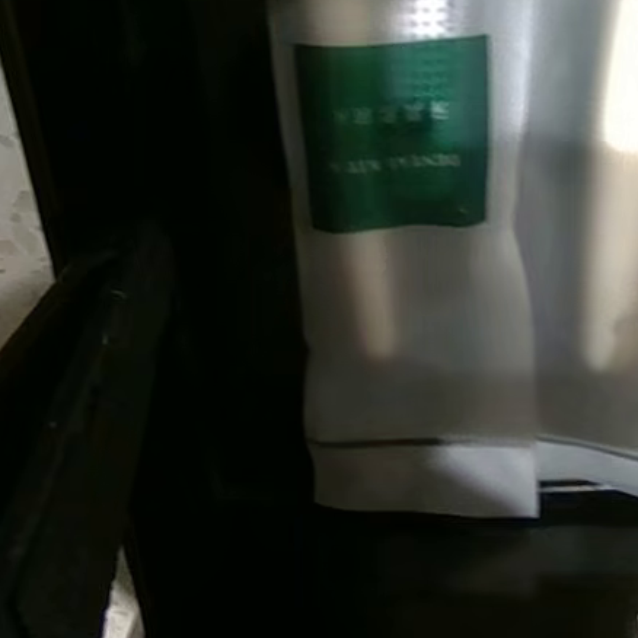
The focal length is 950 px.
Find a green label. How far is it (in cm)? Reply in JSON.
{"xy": [396, 98], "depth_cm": 14.0}
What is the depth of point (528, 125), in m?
0.145
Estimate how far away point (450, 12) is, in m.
0.135
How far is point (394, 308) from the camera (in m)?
0.158
